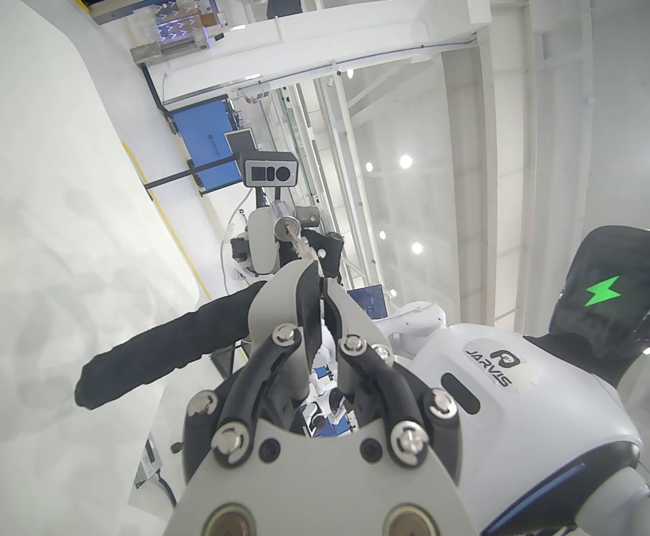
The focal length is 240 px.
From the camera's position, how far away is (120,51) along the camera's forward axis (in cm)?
270.7

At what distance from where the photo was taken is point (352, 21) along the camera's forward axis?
3543mm

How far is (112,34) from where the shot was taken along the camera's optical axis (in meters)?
2.586

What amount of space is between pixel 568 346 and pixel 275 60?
15.976ft

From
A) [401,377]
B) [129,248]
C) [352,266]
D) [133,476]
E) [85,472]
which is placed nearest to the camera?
[401,377]

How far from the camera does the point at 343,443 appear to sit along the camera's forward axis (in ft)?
0.198

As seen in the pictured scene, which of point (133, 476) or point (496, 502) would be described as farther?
point (496, 502)

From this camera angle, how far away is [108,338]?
0.281 metres

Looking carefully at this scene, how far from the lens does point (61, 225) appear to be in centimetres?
27.0

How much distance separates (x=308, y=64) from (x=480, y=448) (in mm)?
4977

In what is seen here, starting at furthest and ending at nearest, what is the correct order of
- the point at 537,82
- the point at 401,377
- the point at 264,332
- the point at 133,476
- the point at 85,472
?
the point at 537,82
the point at 133,476
the point at 85,472
the point at 264,332
the point at 401,377

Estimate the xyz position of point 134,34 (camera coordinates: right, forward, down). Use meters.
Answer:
(-2.576, 2.953, -3.379)

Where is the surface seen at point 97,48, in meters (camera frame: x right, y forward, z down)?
(-2.253, 2.114, -2.320)

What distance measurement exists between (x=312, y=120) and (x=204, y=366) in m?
5.550

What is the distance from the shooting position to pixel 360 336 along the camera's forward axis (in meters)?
0.094

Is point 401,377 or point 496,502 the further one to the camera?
point 496,502

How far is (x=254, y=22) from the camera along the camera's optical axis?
3.348 meters

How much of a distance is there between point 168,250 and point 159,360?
1.570ft

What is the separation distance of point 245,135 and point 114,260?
236.4 centimetres

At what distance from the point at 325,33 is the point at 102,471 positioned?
17.231 ft

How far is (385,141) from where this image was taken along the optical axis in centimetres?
503.0

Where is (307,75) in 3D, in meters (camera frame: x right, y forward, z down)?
(-0.243, 3.861, -3.378)

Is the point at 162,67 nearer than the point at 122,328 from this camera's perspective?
No
